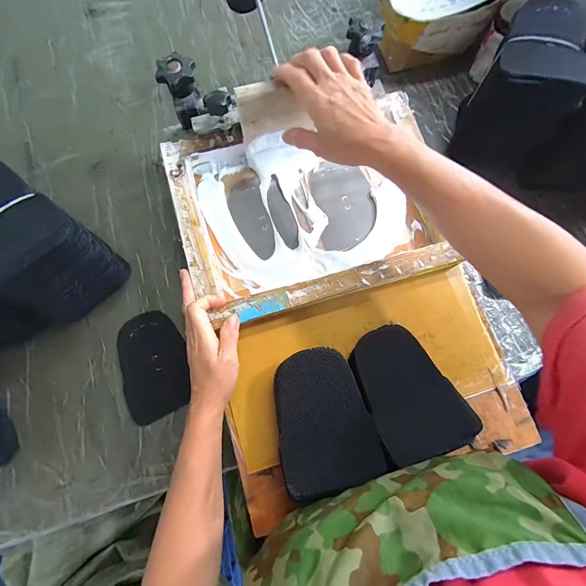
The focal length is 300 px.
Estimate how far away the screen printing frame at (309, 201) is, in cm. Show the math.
Edge pixels: (196, 295), (435, 230)
Physical size ≈ 33.9 cm
Size in the image = √((435 − 196)² + (295 − 230)²) = 248 px
Distance from the camera = focal length × physical size / size in the image = 300 × 33.9 / 248 = 41.0 cm
